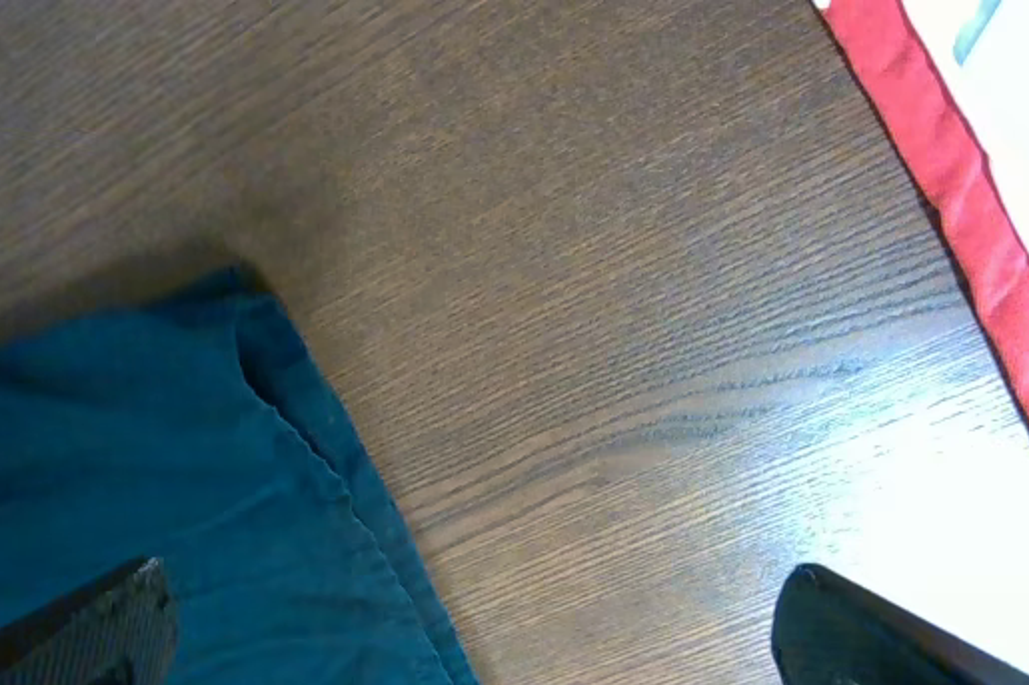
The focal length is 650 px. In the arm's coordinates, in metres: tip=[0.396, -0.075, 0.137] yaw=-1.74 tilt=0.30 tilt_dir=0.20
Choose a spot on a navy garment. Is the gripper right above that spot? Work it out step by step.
Navy garment: pixel (86, 448)
Spot straight below the gripper: (521, 393)
Error right in the picture ≈ -0.180 m
Error up in the picture ≈ -0.028 m
Picture right, in the arm's axes = (cos(yaw), sin(yaw)) = (cos(-1.74), sin(-1.74)) = (-0.168, -0.986)
Picture up, in the arm's axes = (-sin(yaw), cos(yaw)) = (0.986, -0.168)
Move = error right × picture right + error up × picture up = -0.180 × (-0.168, -0.986) + (-0.028) × (0.986, -0.168) = (0.003, 0.182) m
Target = tip + move = (0.396, -0.075) + (0.003, 0.182) = (0.399, 0.107) m
Distance to move = √(0.003² + 0.182²) = 0.182 m
Lined up (within 0.02 m)? 0.182 ≥ 0.02, so no
